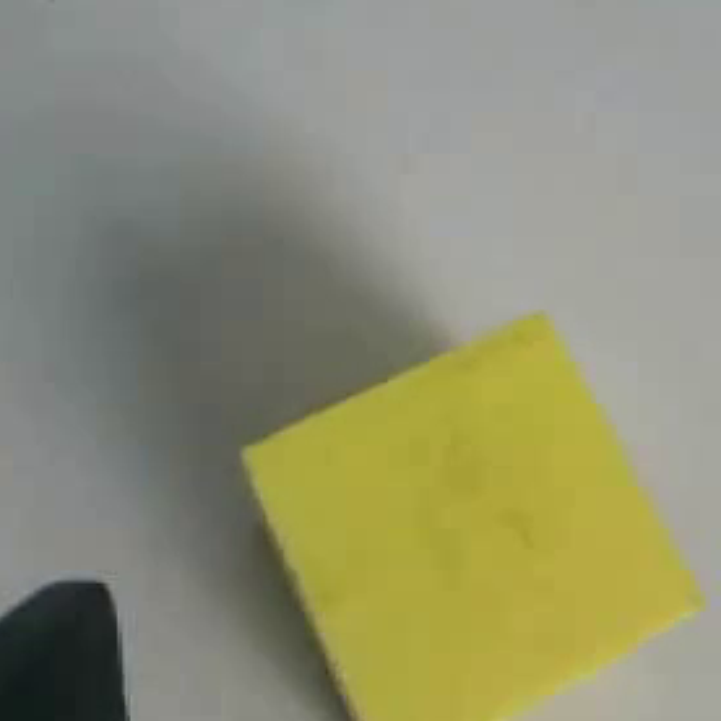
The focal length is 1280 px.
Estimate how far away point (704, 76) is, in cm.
32.0
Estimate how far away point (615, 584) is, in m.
0.208
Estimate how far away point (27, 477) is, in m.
0.272
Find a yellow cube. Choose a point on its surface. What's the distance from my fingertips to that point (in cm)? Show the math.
Where the fingertips would meet: pixel (524, 676), depth ≈ 12.0 cm
Yellow cube: pixel (475, 542), depth ≈ 20.9 cm
Forward = object depth − fingertip depth = 20.9 − 12.0 = 8.9 cm
Right of the fingertips ≈ -0.7 cm
Down from the fingertips ≈ 0.3 cm
Total distance = √(forward² + right² + down²) = √(8.9² + (-0.7)² + 0.3²) = 8.9 cm
